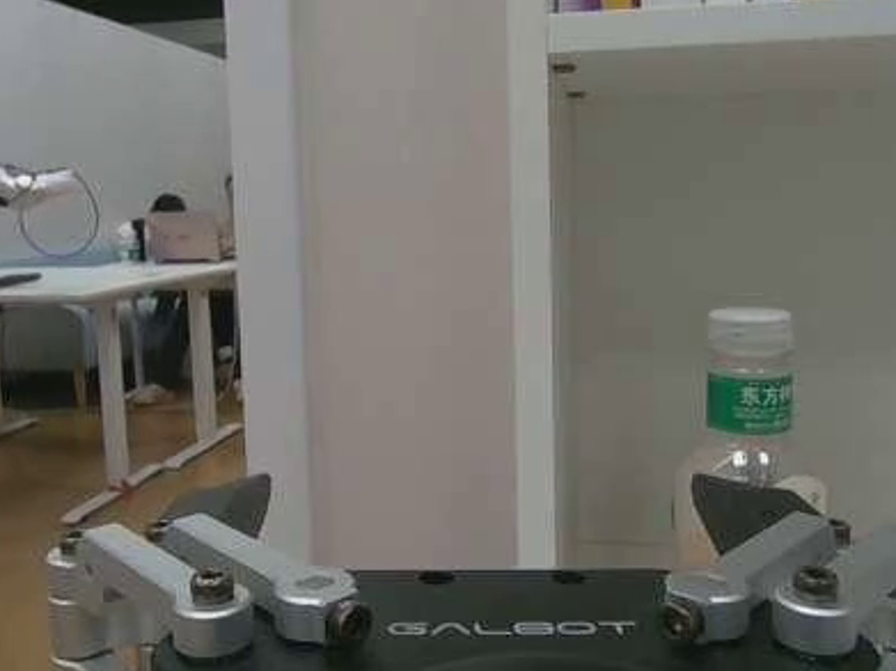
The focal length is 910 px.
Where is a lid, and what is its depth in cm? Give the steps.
Position in the image: (745, 330)
Edges: (709, 330), (791, 330)
Size in pixels = 791 - 709 = 82 px
Physical size: about 3.8 cm
Depth = focal length * physical size / size in pixels = 910 * 3.8 / 82 = 42.2 cm
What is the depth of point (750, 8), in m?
0.394
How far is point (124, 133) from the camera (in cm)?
553.4
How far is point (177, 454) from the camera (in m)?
3.486
